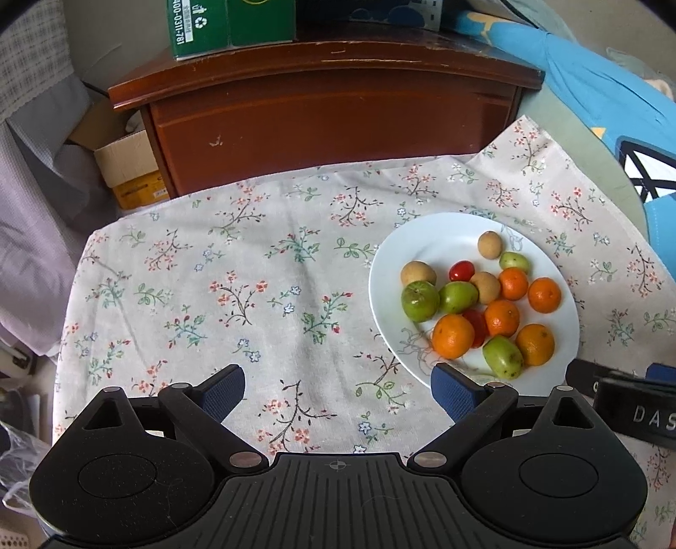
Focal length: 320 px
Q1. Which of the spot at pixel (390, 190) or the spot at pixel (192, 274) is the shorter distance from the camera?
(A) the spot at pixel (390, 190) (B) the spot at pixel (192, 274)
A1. B

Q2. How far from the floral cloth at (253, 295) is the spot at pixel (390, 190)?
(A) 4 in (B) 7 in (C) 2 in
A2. B

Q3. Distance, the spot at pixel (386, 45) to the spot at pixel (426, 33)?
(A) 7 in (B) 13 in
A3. A

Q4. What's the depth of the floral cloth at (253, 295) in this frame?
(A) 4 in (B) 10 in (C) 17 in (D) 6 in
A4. B

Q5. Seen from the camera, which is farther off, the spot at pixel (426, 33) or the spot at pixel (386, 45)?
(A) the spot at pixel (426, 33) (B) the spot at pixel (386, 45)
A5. A

